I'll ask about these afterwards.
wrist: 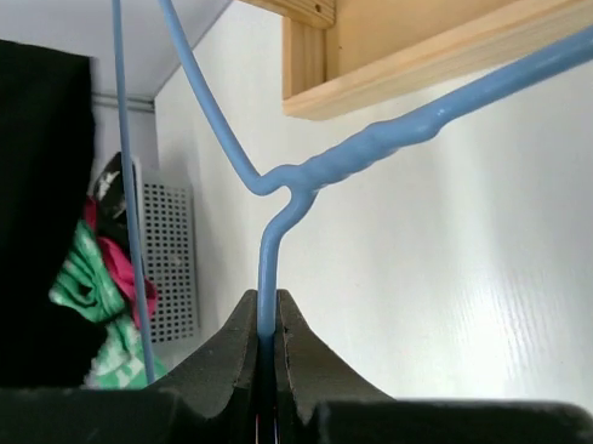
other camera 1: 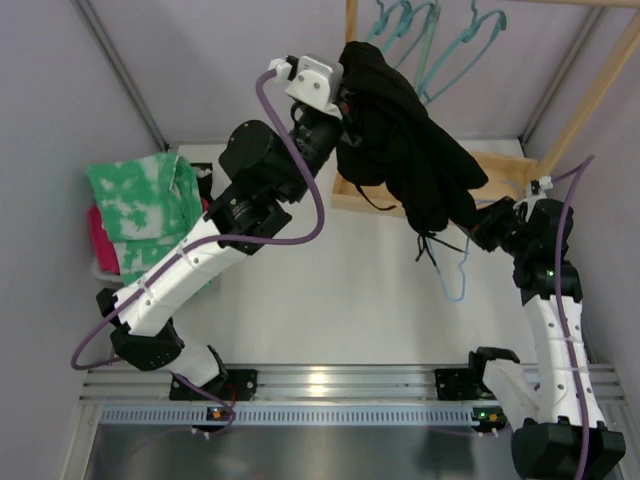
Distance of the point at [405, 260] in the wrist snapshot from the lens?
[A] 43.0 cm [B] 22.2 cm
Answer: A
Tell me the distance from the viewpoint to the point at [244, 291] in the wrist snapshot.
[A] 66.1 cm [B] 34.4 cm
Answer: A
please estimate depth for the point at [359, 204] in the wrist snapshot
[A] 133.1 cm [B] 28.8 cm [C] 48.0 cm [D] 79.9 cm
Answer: C
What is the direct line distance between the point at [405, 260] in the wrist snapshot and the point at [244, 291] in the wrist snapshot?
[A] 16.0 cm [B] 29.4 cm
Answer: B
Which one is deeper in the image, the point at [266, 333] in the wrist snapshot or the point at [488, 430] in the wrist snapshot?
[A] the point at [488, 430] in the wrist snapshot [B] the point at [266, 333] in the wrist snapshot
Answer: B
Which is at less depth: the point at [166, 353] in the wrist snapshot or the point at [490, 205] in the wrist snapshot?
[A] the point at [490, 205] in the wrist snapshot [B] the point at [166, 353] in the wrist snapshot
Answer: A
